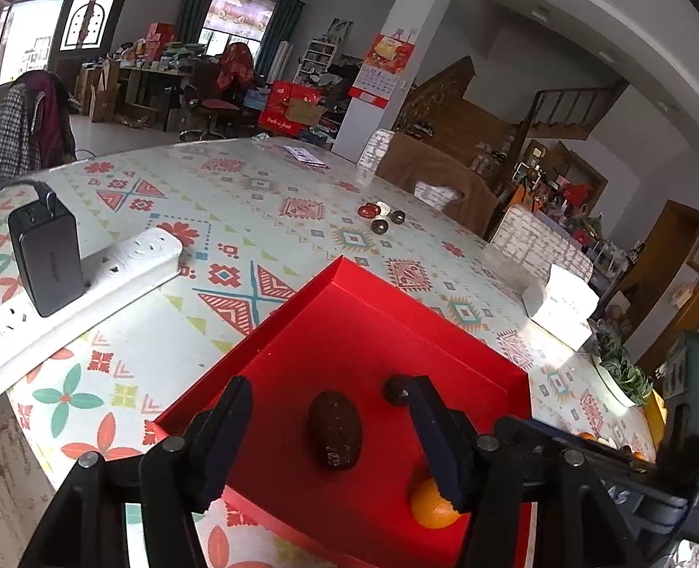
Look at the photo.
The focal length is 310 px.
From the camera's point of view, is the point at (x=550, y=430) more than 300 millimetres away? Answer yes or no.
No.
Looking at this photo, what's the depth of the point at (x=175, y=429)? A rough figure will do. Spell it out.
One hundred thirty-seven millimetres.
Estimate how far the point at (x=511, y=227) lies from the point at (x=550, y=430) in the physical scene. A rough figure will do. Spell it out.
Eight hundred seventy-seven millimetres.
